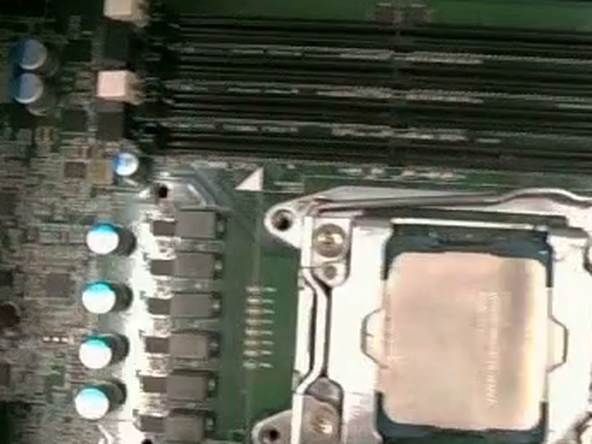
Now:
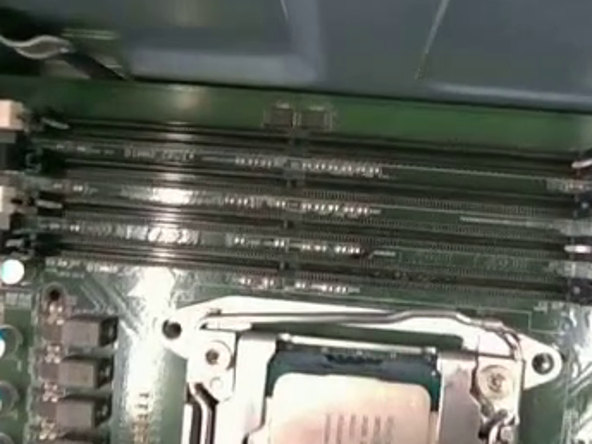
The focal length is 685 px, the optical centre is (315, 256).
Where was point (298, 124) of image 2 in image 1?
[400, 20]
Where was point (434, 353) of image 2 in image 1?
[545, 231]
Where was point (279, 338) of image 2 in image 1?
[392, 222]
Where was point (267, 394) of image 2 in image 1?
[382, 277]
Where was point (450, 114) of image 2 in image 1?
[545, 6]
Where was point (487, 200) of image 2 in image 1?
[585, 85]
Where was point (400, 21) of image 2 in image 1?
out of view
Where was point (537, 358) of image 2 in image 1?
out of view
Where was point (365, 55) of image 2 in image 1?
out of view
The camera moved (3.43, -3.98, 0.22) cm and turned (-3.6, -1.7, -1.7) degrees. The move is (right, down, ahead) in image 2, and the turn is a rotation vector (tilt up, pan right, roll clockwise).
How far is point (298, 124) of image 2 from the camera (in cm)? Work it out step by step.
Match in image 1: (400, 20)
Lens distortion: small
Corrected for the turn = (400, 20) rotated by (3.6, 1.7, 1.7) degrees = (431, -27)
Disparity in y = -27 - 124 = -151 px
Pixels from centre = -27 - 256 = -283 px
Depth = (focal length * move down - pixels from centre * move ahead) / disparity = (685 * (-3.98) - (-283) * 0.22) / (-151) = (-2726.3 - (-62.26)) / (-151) = -2664.04 / (-151) = 17.6 cm
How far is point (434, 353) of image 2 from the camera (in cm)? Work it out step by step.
Match in image 1: (545, 231)
Lens distortion: small
Corrected for the turn = (545, 231) rotated by (3.6, 1.7, 1.7) degrees = (570, 195)
Disparity in y = 195 - 353 = -158 px
Pixels from centre = 195 - 256 = -61 px
Depth = (focal length * move down - pixels from centre * move ahead) / disparity = (685 * (-3.98) - (-61) * 0.22) / (-158) = (-2726.3 - (-13.42)) / (-158) = -2712.88 / (-158) = 17.2 cm
